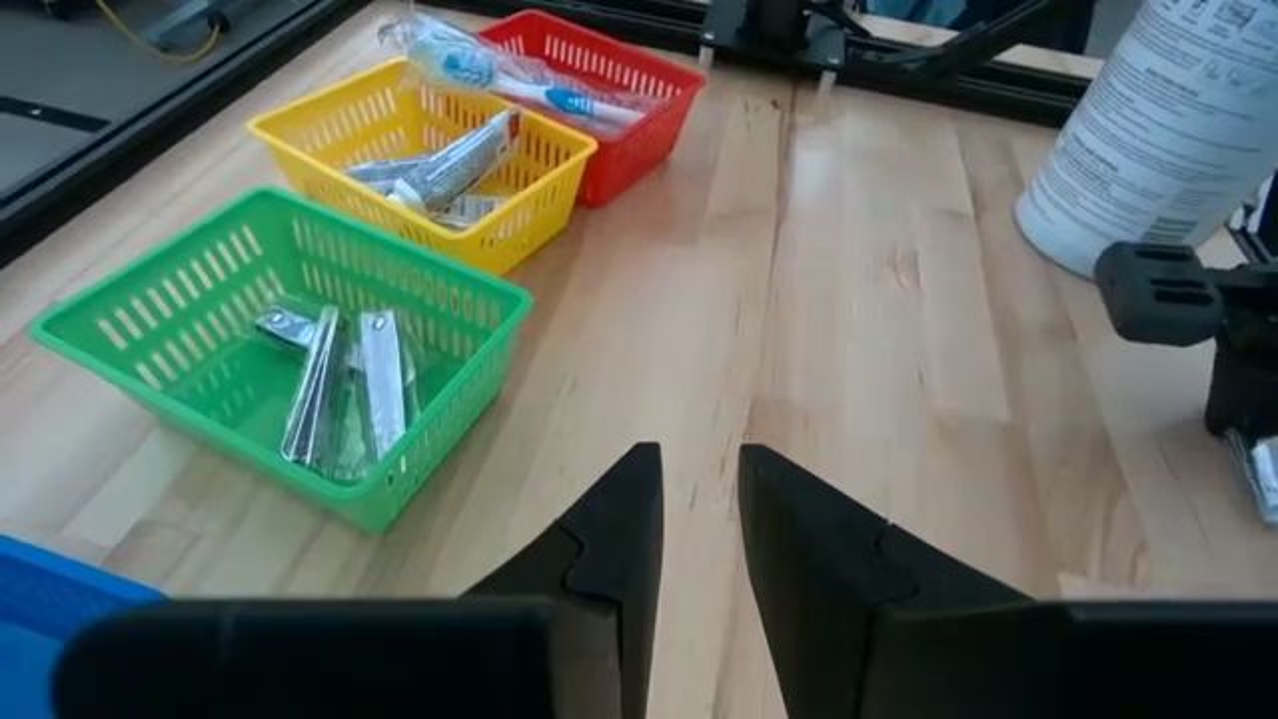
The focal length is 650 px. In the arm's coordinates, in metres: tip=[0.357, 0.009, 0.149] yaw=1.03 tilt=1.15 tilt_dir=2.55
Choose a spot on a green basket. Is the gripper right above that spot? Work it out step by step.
Green basket: pixel (152, 328)
Going straight down, the gripper lands: below the picture
Gap right in the picture ≈ -0.208 m
Gap up in the picture ≈ 0.139 m
Picture right, in the arm's axes = (cos(yaw), sin(yaw)) = (cos(1.03), sin(1.03)) = (0.515, 0.857)
Picture up, in the arm's axes = (-sin(yaw), cos(yaw)) = (-0.857, 0.515)
Move = gap right × picture right + gap up × picture up = -0.208 × (0.515, 0.857) + 0.139 × (-0.857, 0.515) = (-0.226, -0.107) m
Target = tip + move = (0.357, 0.009) + (-0.226, -0.107) = (0.131, -0.098) m
Length of the move = √((-0.226)² + (-0.107)²) = 0.250 m
Lined up (within 0.02 m)? 0.250 ≥ 0.02, so no
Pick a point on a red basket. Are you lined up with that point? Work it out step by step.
Red basket: pixel (588, 56)
Going straight down, the gripper lands: below the picture
Gap right in the picture ≈ -0.044 m
Gap up in the picture ≈ 0.418 m
Picture right, in the arm's axes = (cos(yaw), sin(yaw)) = (cos(1.03), sin(1.03)) = (0.515, 0.857)
Picture up, in the arm's axes = (-sin(yaw), cos(yaw)) = (-0.857, 0.515)
Move = gap right × picture right + gap up × picture up = -0.044 × (0.515, 0.857) + 0.418 × (-0.857, 0.515) = (-0.381, 0.178) m
Target = tip + move = (0.357, 0.009) + (-0.381, 0.178) = (-0.024, 0.187) m
Length of the move = √((-0.381)² + 0.178²) = 0.421 m
Lined up (within 0.02 m)? 0.421 ≥ 0.02, so no
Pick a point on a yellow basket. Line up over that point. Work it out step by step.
Yellow basket: pixel (380, 118)
Going straight down, the gripper lands: below the picture
Gap right in the picture ≈ -0.164 m
Gap up in the picture ≈ 0.323 m
Picture right, in the arm's axes = (cos(yaw), sin(yaw)) = (cos(1.03), sin(1.03)) = (0.515, 0.857)
Picture up, in the arm's axes = (-sin(yaw), cos(yaw)) = (-0.857, 0.515)
Move = gap right × picture right + gap up × picture up = -0.164 × (0.515, 0.857) + 0.323 × (-0.857, 0.515) = (-0.361, 0.026) m
Target = tip + move = (0.357, 0.009) + (-0.361, 0.026) = (-0.004, 0.035) m
Length of the move = √((-0.361)² + 0.026²) = 0.362 m
Lined up already (within 0.02 m)? 0.362 ≥ 0.02, so no
